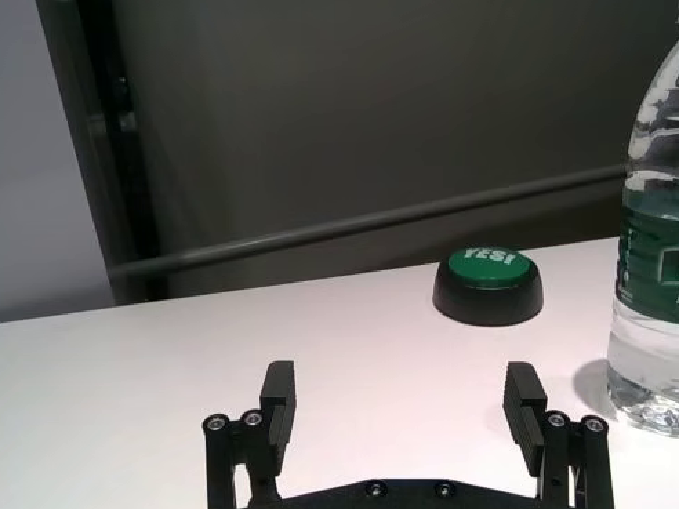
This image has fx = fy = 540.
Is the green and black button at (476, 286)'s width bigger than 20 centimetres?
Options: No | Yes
No
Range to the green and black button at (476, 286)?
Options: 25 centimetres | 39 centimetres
39 centimetres
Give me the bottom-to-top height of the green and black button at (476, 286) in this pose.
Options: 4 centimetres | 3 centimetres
4 centimetres
